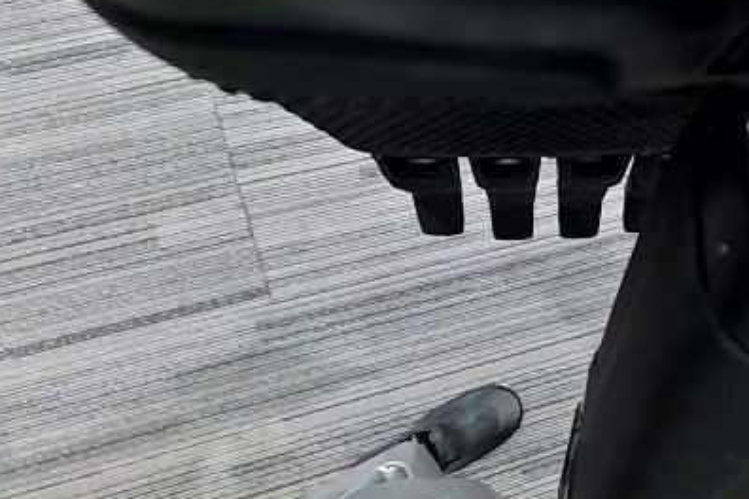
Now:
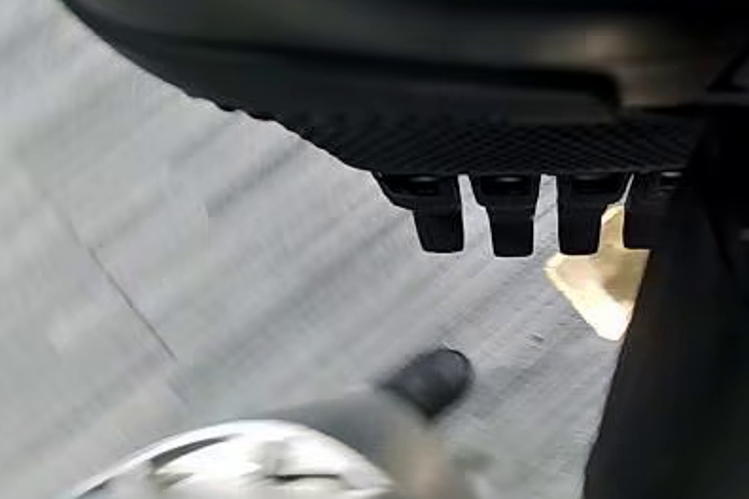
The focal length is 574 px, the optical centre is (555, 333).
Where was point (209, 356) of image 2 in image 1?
[311, 324]
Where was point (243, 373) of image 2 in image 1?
[336, 354]
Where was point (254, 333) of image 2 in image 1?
[361, 322]
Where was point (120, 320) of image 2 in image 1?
[242, 254]
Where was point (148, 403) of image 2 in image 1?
[236, 344]
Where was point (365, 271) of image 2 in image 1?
[485, 309]
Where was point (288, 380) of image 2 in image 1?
[374, 379]
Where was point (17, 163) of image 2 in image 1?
hidden
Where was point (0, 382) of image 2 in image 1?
[102, 261]
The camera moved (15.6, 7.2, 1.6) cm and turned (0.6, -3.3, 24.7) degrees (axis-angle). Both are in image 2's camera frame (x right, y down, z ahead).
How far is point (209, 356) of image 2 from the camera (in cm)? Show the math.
In image 1: (311, 324)
Lens distortion: small
With the camera's turn undone = (311, 324) rotated by (-0.6, 3.3, -24.7) degrees = (367, 424)
Shift in x = 367 - 209 = 158 px
Pixels from centre = 367 - 555 = -188 px
Depth = (focal length * move right - pixels from centre * move ahead) / shift = (574 * 15.6 - (-188) * 1.6) / 158 = (8954.4 - (-300.8)) / 158 = 9255.2 / 158 = 58.6 cm
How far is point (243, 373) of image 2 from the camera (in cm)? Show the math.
In image 1: (336, 354)
Lens distortion: small
With the camera's turn undone = (336, 354) rotated by (-0.6, 3.3, -24.7) degrees = (401, 440)
Shift in x = 401 - 243 = 158 px
Pixels from centre = 401 - 555 = -154 px
Depth = (focal length * move right - pixels from centre * move ahead) / shift = (574 * 15.6 - (-154) * 1.6) / 158 = (8954.4 - (-246.4)) / 158 = 9200.8 / 158 = 58.2 cm
